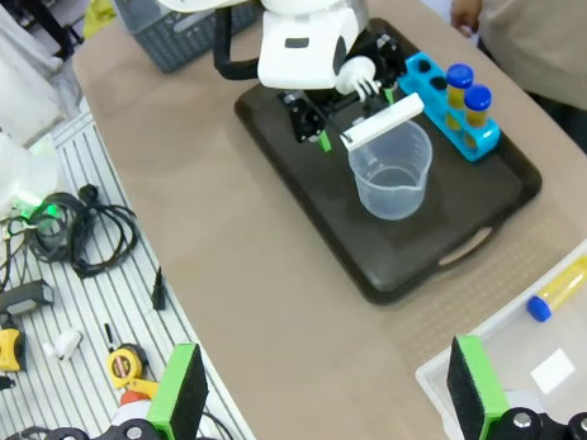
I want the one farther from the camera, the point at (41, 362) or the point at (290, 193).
the point at (41, 362)
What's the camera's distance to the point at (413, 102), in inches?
14.8 in
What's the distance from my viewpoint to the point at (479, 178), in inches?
23.3 in
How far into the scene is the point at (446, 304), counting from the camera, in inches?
21.5 in
